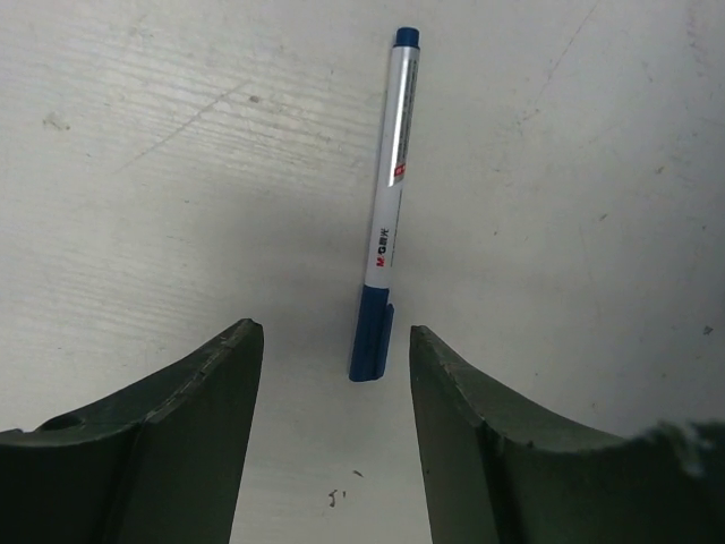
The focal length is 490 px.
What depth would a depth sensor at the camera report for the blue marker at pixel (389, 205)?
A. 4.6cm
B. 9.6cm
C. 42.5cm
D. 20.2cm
D. 20.2cm
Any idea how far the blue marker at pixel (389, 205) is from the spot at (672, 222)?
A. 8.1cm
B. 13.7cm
B. 13.7cm
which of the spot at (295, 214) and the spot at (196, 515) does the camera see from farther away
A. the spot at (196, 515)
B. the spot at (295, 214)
B. the spot at (295, 214)
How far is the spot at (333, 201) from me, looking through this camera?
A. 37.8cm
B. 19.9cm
B. 19.9cm
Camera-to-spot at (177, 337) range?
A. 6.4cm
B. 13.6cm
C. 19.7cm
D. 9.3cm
C. 19.7cm
